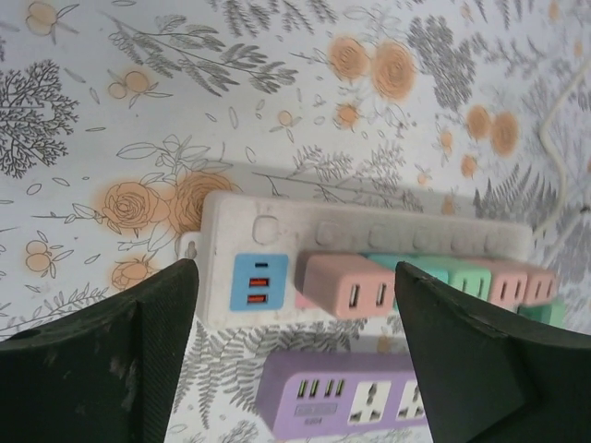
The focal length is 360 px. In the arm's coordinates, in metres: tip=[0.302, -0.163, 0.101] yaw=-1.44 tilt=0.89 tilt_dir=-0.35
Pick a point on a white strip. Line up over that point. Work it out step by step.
White strip: pixel (222, 221)
Spot straight below the gripper: (242, 245)
Error right in the picture ≈ -0.011 m
Error up in the picture ≈ 0.014 m
Picture right, in the arm's axes = (cos(yaw), sin(yaw)) = (cos(-1.44), sin(-1.44)) = (0.130, -0.991)
Picture up, in the arm's axes = (-sin(yaw), cos(yaw)) = (0.991, 0.130)
Move = error right * picture right + error up * picture up = -0.011 * (0.130, -0.991) + 0.014 * (0.991, 0.130) = (0.012, 0.013) m
Target = tip + move = (0.302, -0.163) + (0.012, 0.013) = (0.314, -0.150) m
Length of the move = sqrt(0.012^2 + 0.013^2) = 0.018 m
Lined up to begin with (within 0.02 m)? 0.018 < 0.02, so yes
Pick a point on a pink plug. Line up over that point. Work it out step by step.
Pink plug: pixel (345, 286)
Spot straight below the gripper: (242, 245)
Error right in the picture ≈ 0.038 m
Error up in the picture ≈ -0.018 m
Picture right, in the arm's axes = (cos(yaw), sin(yaw)) = (cos(-1.44), sin(-1.44)) = (0.130, -0.991)
Picture up, in the arm's axes = (-sin(yaw), cos(yaw)) = (0.991, 0.130)
Move = error right * picture right + error up * picture up = 0.038 * (0.130, -0.991) + (-0.018) * (0.991, 0.130) = (-0.013, -0.040) m
Target = tip + move = (0.302, -0.163) + (-0.013, -0.040) = (0.289, -0.203) m
Length of the move = sqrt((-0.013)^2 + (-0.040)^2) = 0.042 m
Lined up to begin with (within 0.02 m)? 0.042 >= 0.02, so no
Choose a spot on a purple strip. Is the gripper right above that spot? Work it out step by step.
Purple strip: pixel (343, 401)
Spot straight below the gripper: (242, 245)
Error right in the picture ≈ 0.075 m
Error up in the picture ≈ -0.120 m
Picture right, in the arm's axes = (cos(yaw), sin(yaw)) = (cos(-1.44), sin(-1.44)) = (0.130, -0.991)
Picture up, in the arm's axes = (-sin(yaw), cos(yaw)) = (0.991, 0.130)
Move = error right * picture right + error up * picture up = 0.075 * (0.130, -0.991) + (-0.120) * (0.991, 0.130) = (-0.109, -0.090) m
Target = tip + move = (0.302, -0.163) + (-0.109, -0.090) = (0.193, -0.253) m
Length of the move = sqrt((-0.109)^2 + (-0.090)^2) = 0.141 m
Lined up (within 0.02 m)? 0.141 >= 0.02, so no
